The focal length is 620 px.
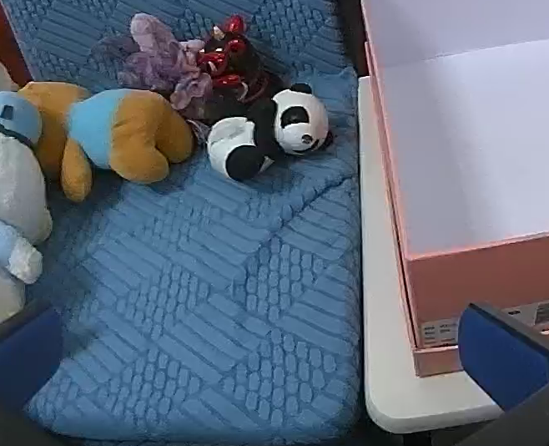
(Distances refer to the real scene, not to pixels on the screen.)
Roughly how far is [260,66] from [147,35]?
112 mm

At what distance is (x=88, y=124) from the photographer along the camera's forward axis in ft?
1.73

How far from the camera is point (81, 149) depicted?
1.749ft

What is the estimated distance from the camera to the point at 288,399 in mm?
416

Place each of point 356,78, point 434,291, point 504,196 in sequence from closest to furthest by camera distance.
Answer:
point 434,291 → point 504,196 → point 356,78

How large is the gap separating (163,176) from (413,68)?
0.25 metres

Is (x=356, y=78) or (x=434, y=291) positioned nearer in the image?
(x=434, y=291)

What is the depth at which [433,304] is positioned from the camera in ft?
1.07

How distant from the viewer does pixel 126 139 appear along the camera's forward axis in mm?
504

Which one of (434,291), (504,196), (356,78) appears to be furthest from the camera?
(356,78)

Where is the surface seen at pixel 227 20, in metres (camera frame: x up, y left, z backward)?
(0.192, 0.045, -0.566)

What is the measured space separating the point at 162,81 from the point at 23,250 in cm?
20.8

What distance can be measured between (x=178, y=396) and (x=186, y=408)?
1.2 cm

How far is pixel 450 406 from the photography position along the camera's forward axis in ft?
1.16

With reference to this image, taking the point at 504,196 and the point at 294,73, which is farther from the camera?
the point at 294,73

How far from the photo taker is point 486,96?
525 millimetres

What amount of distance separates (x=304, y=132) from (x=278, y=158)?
43 millimetres

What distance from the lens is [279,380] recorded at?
429 millimetres

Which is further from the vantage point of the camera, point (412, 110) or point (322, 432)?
point (412, 110)

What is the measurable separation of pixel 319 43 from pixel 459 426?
1.206ft

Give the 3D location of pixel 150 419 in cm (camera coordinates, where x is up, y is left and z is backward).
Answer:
(-14.4, 9.0, -43.1)

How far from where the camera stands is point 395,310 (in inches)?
16.43

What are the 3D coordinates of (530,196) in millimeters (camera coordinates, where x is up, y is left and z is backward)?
(18, -196, -445)
